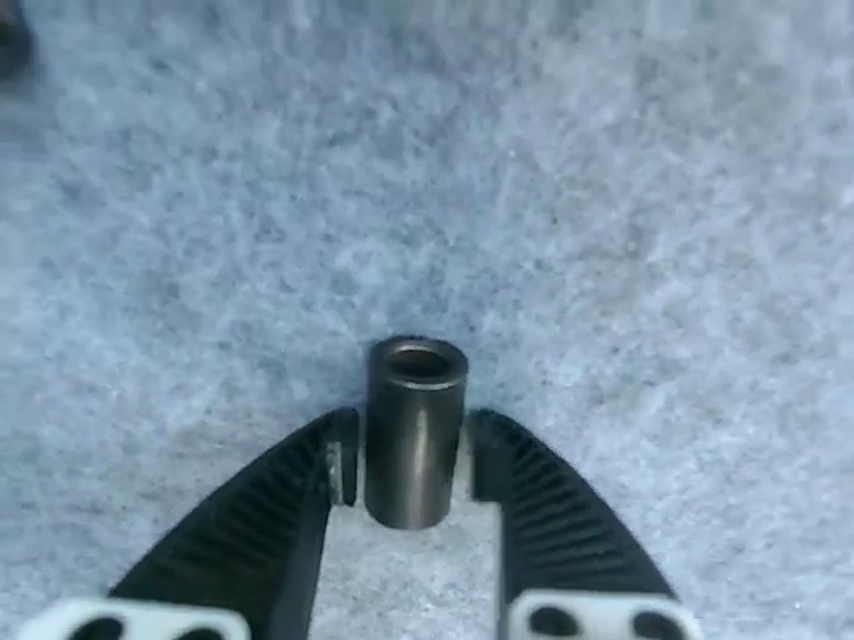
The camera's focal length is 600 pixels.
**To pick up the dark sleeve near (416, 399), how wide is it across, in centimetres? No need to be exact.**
about 2 centimetres

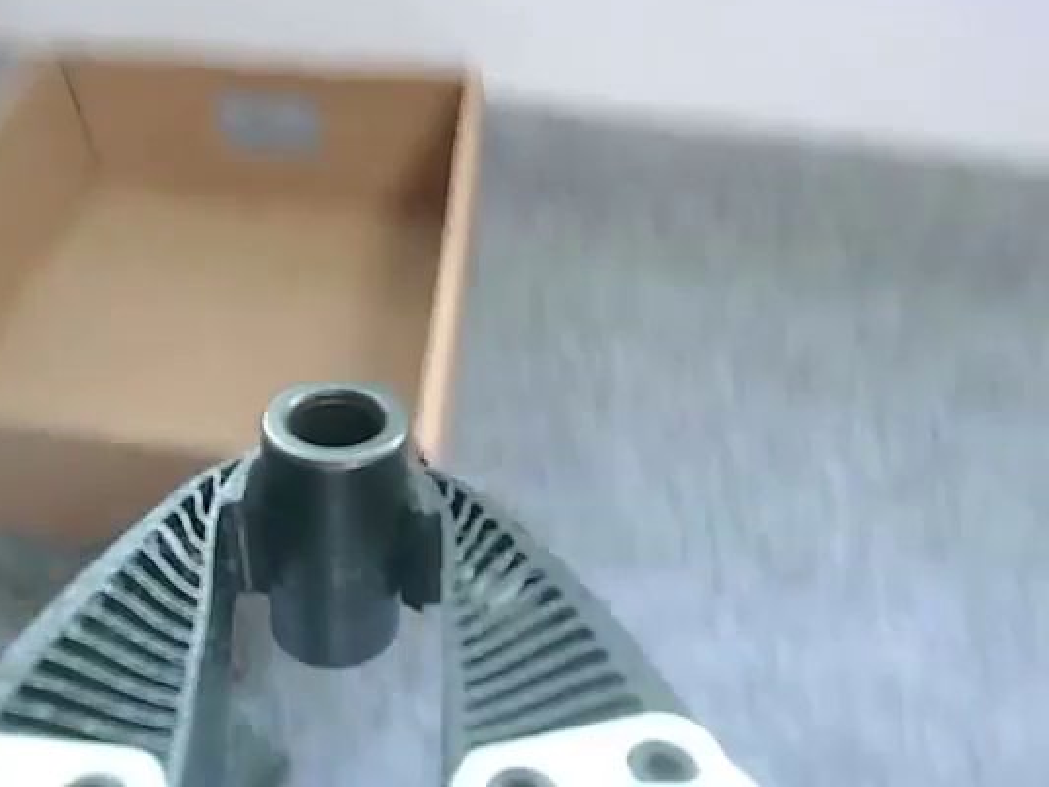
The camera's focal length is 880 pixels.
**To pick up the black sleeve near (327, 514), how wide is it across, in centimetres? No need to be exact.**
about 2 centimetres

